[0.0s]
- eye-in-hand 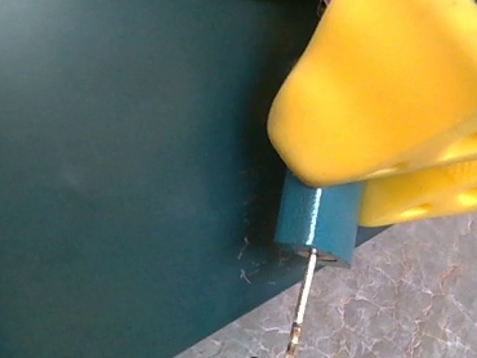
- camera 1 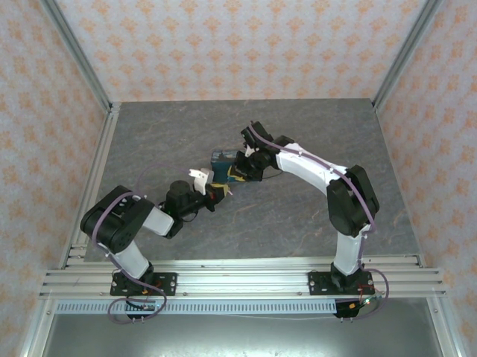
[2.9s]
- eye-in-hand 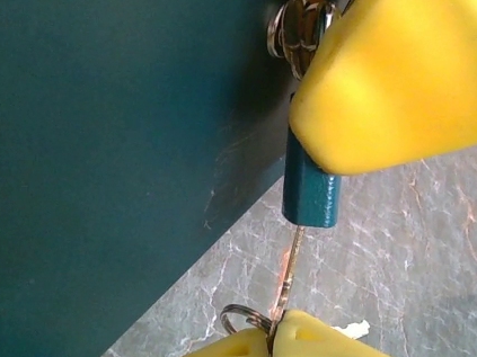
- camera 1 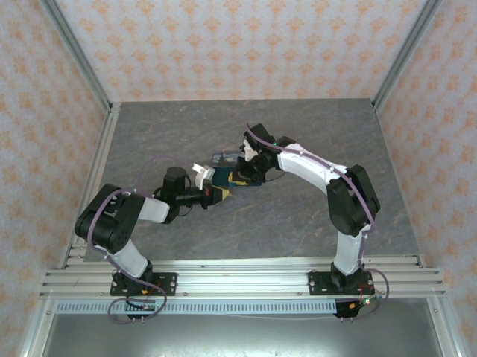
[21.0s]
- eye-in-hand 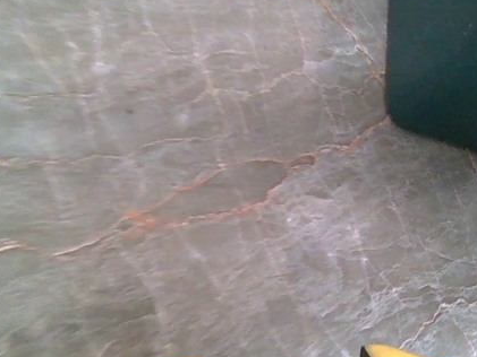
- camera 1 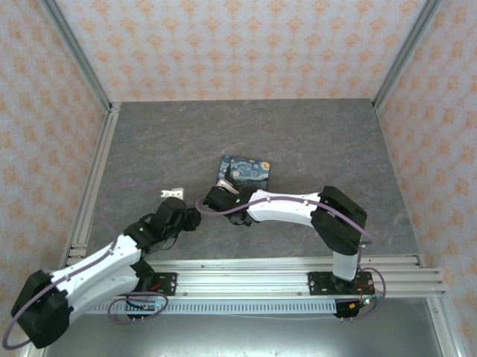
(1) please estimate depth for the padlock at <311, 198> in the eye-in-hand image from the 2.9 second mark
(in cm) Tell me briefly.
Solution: Somewhere near 7.8 centimetres.
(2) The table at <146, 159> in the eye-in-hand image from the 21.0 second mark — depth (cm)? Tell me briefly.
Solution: Roughly 15.6 centimetres.
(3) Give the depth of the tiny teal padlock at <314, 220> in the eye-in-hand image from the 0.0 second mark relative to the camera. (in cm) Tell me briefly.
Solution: I'd estimate 8.3 centimetres.
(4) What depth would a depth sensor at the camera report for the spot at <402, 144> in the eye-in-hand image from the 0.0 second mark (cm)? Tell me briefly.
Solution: It's about 7.1 centimetres away.
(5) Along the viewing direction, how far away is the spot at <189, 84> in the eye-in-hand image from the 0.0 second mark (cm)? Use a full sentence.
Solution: The camera is 8.0 centimetres from the spot at <189, 84> in the eye-in-hand image from the 0.0 second mark.
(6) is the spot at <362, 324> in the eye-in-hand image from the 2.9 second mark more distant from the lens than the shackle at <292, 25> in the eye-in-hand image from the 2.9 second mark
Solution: Yes.
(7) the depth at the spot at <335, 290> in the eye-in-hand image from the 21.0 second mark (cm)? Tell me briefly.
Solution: The depth is 16.0 centimetres.
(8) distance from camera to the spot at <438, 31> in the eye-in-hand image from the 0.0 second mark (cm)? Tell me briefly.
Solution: 6.7 centimetres from the camera.
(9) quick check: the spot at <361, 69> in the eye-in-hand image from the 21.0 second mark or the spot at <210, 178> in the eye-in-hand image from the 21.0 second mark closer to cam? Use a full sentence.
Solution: It looks like the spot at <210, 178> in the eye-in-hand image from the 21.0 second mark is nearer.
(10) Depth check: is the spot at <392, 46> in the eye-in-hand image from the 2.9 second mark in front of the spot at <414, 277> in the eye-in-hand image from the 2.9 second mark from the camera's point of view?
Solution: Yes.
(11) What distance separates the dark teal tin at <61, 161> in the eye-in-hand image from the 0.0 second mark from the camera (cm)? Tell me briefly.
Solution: Estimated at 7.0 centimetres.
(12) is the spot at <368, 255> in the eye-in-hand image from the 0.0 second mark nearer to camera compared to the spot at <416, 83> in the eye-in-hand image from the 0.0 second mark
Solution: No.
